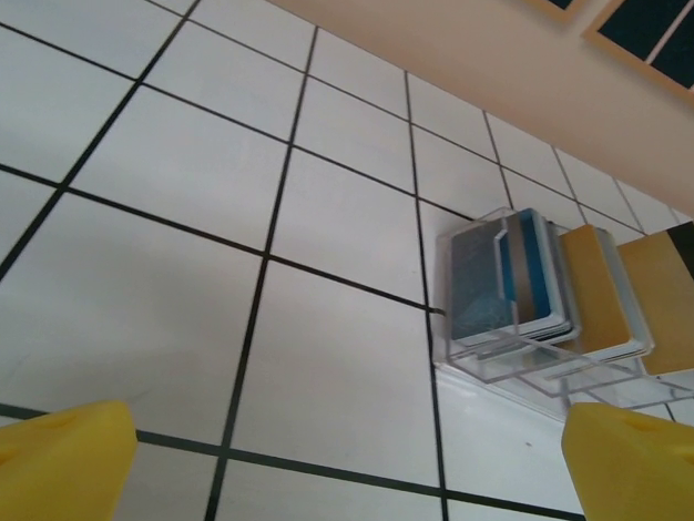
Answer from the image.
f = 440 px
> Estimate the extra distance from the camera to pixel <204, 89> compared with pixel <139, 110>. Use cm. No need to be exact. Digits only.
4
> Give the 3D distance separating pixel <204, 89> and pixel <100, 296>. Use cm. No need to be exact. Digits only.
17
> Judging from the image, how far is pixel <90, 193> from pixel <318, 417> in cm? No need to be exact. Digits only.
15
